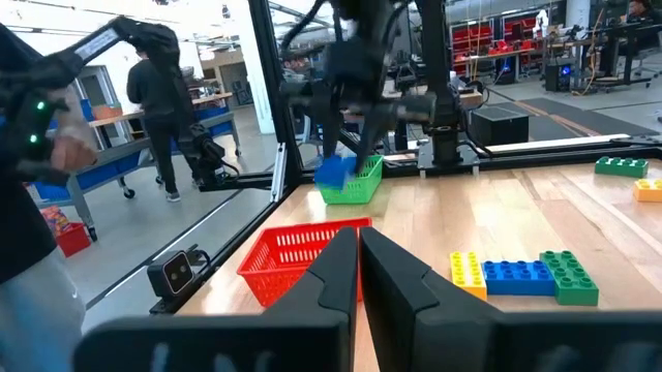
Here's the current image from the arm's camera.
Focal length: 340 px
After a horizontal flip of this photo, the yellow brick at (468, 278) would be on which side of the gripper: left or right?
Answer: left
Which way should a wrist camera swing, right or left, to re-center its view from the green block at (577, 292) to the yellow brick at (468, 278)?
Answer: left
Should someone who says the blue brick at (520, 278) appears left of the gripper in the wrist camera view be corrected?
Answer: yes
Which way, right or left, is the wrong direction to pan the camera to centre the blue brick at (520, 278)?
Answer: left
